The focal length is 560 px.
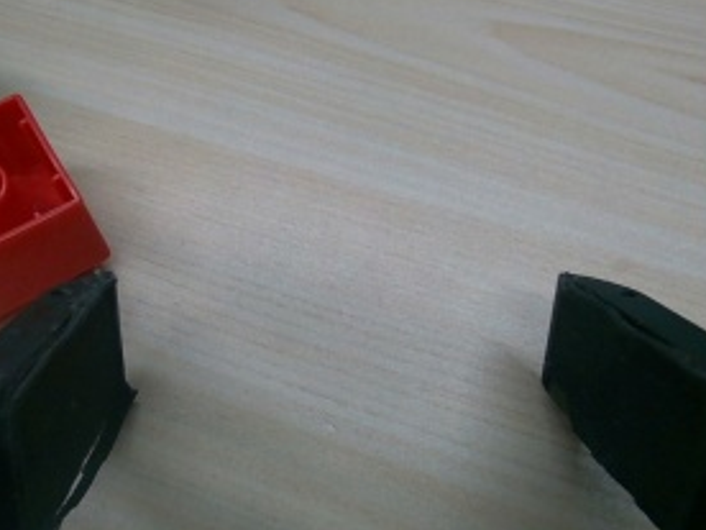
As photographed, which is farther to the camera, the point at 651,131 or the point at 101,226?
the point at 651,131

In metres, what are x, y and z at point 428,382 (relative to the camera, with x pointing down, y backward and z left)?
(0.022, -0.106, -0.014)

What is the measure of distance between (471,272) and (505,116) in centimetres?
4.6

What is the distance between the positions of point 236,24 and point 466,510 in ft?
0.43

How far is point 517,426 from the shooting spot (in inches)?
4.10

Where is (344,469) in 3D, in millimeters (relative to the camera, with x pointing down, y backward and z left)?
(36, -97, 2)

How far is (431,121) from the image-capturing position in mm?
139

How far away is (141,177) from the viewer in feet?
0.40

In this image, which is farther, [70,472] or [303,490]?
[303,490]

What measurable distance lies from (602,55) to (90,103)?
13.4 cm

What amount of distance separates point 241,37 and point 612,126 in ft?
0.32

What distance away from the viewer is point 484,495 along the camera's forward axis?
9.7 centimetres

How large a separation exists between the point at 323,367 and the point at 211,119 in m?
0.07

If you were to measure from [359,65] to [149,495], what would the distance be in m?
0.11

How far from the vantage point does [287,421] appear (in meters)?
0.10

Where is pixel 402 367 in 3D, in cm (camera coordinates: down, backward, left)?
(1.9, -10.7, -0.9)

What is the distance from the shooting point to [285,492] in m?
0.09

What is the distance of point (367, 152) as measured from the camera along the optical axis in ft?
0.43

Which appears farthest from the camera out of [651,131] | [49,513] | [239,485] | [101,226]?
[651,131]

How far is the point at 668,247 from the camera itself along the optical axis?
0.13 metres

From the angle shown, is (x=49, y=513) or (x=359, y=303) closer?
(x=49, y=513)

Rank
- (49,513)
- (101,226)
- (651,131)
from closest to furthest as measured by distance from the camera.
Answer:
(49,513) < (101,226) < (651,131)

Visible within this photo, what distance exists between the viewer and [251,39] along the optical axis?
14.8 cm
